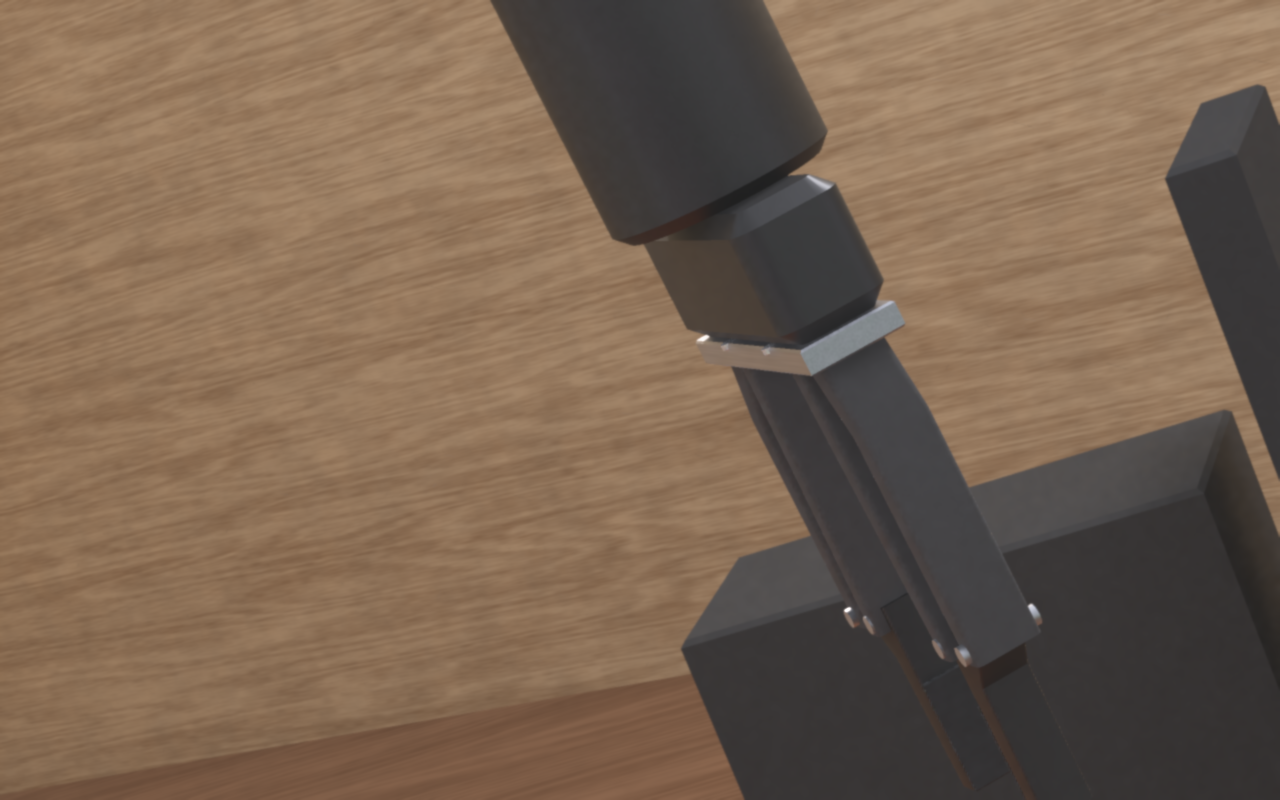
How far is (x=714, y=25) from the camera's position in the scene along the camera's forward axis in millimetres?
750

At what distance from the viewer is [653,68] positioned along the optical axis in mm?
747

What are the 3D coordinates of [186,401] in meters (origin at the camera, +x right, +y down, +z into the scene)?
(-0.505, 0.002, 4.038)

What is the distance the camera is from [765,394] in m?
0.80

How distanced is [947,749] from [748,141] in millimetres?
157

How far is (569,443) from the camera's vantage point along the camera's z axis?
3774mm

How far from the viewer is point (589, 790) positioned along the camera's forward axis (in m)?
3.58

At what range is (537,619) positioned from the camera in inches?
153.36

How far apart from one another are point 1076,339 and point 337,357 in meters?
0.89

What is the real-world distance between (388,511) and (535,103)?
1.823ft

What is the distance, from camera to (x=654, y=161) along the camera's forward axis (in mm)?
752

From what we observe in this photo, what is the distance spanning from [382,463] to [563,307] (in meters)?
0.34

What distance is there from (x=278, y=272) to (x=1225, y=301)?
1764 millimetres

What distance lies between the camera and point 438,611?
156.15 inches

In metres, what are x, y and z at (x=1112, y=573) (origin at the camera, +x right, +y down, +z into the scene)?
(0.322, 0.118, 2.472)

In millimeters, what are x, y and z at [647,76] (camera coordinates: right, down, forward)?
(2, -67, 747)

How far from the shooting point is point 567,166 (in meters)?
3.63

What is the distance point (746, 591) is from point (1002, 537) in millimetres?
217
